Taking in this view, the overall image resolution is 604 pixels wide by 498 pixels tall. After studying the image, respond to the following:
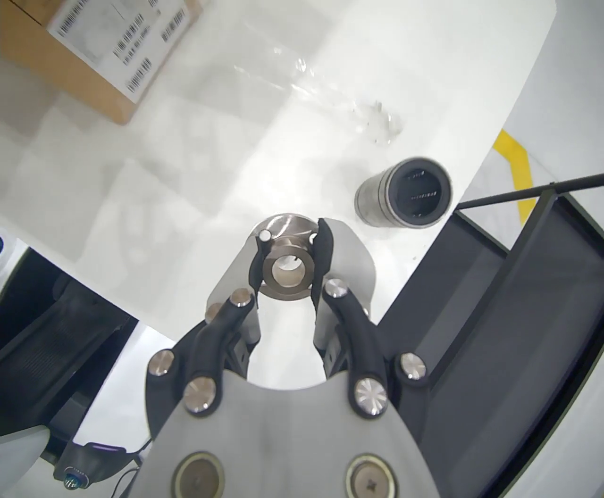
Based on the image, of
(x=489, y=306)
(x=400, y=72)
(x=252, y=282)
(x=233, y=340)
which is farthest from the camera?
(x=489, y=306)

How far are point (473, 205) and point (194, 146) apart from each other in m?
0.803

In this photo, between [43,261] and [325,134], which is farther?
[43,261]

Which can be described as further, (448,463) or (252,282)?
(448,463)

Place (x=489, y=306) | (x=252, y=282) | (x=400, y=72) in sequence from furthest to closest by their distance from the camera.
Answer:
(x=489, y=306), (x=400, y=72), (x=252, y=282)

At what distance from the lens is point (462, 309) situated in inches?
31.47

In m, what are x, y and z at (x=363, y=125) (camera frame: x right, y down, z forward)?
(0.070, -0.116, 0.218)

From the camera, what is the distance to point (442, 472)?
18.12 inches

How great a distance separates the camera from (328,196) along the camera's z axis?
22.3 cm

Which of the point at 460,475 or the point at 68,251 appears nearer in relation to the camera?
the point at 68,251

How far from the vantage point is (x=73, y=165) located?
0.714 feet

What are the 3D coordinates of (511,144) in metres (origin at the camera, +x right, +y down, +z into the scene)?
(0.869, -0.392, 0.813)

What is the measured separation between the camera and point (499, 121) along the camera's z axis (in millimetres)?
217

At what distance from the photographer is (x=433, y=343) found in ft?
2.635

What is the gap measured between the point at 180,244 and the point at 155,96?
149mm

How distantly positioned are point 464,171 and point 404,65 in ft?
0.405

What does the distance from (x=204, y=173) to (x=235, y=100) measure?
0.077m

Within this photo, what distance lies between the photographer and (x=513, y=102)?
0.703 feet

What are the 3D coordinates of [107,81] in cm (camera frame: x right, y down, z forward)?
(-15.2, -13.3, 17.2)

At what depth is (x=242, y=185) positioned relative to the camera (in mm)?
221

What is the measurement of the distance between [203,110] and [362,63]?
0.164m

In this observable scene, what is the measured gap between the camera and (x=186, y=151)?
0.716 ft

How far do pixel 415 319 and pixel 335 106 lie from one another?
82.3cm
